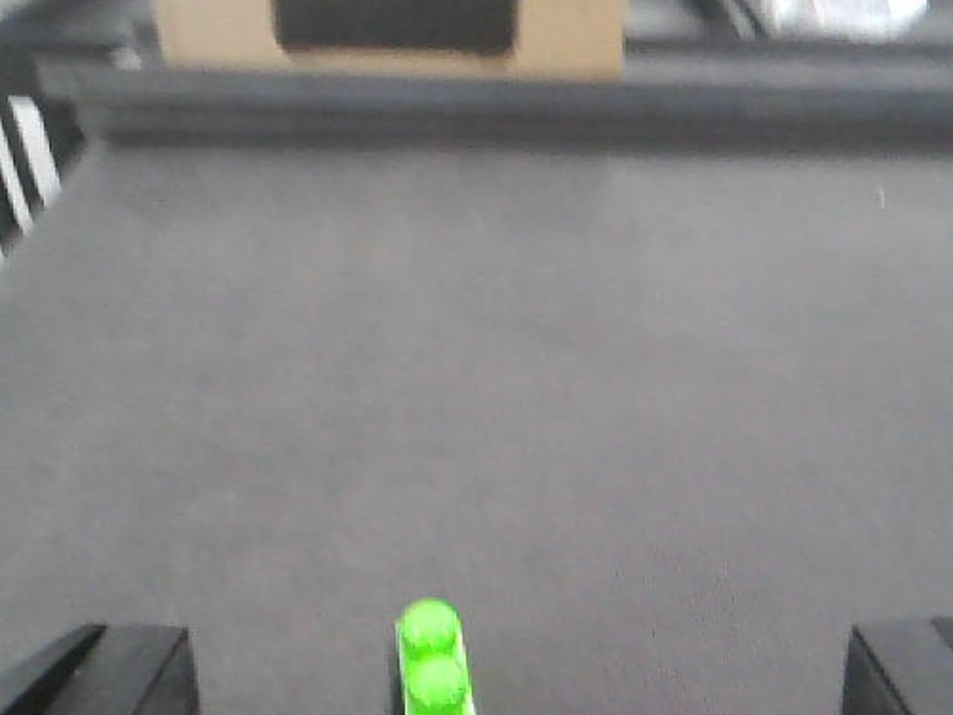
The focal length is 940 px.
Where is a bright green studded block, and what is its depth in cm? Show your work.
Pixel: (434, 677)
Endpoints: (403, 689), (469, 682)
Size in pixels = √((469 - 403)² + (689 - 682)²) = 66 px
Physical size ≈ 3.0 cm
Distance = focal length · physical size / size in pixels = 940 · 3.0 / 66 = 42.7 cm
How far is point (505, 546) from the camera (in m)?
0.560
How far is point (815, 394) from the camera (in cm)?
69.0
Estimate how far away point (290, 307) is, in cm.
76.4
